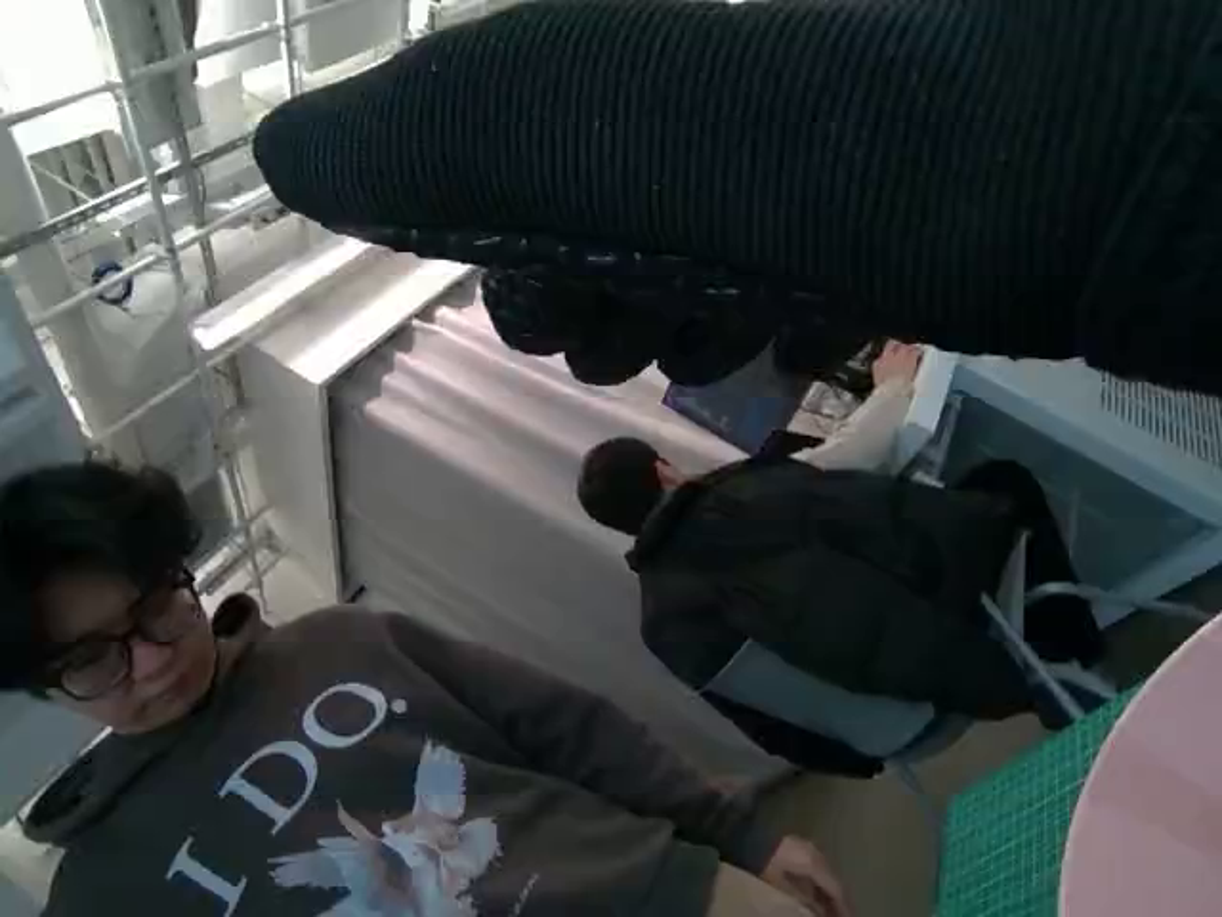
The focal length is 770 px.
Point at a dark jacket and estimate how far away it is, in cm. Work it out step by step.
Position in the image: (850, 572)
Edges: (823, 679), (844, 472)
Apparent size = sqrt((844 - 823)**2 + (679 - 472)**2) = 208 px
True size ~ 31.3 cm
Distance = focal length * true size / apparent size = 770 * 31.3 / 208 = 115.9 cm
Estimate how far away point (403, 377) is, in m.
3.079
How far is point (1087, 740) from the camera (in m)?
0.439
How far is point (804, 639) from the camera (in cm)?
113.1
